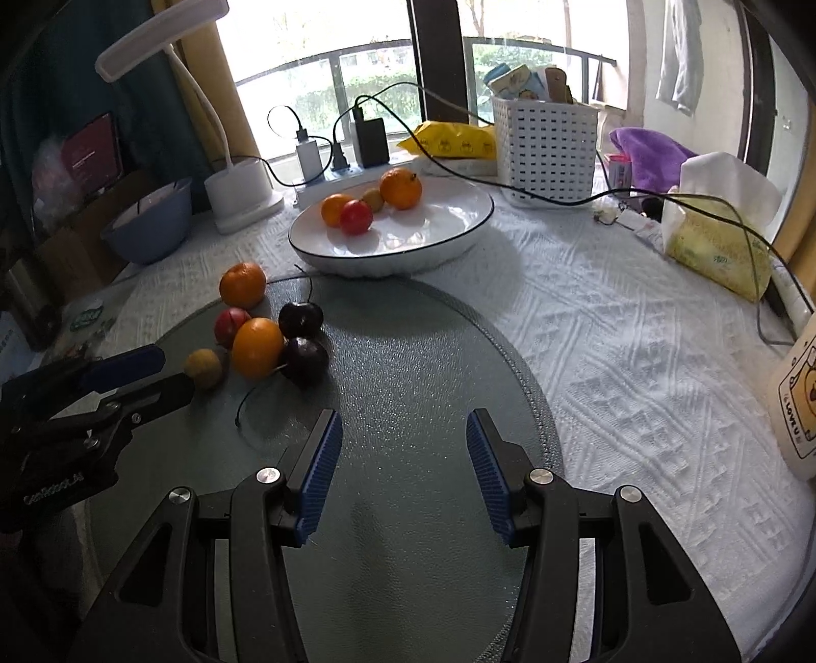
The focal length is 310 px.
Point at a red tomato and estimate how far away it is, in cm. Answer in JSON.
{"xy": [355, 215], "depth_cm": 25.2}
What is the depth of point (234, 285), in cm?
20.3
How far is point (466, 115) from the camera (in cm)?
38.8
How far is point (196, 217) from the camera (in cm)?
42.9
